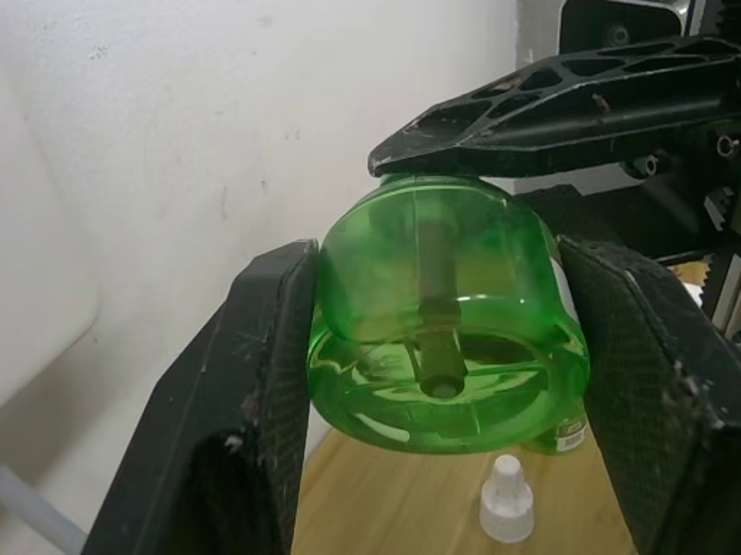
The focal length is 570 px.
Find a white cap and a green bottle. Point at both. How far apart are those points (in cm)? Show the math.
White cap: at (505, 512), depth ≈ 26.7 cm
Green bottle: at (447, 349), depth ≈ 7.8 cm
Offset in the image plane ≈ 13.5 cm
Depth offset = 26.7 - 7.8 = 18.9 cm
Total distance = √(offset in the image plane² + depth offset²) = √(13.5² + 18.9²) = 23.2 cm
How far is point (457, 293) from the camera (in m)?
0.077
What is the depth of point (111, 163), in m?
0.200
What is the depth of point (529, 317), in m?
0.074
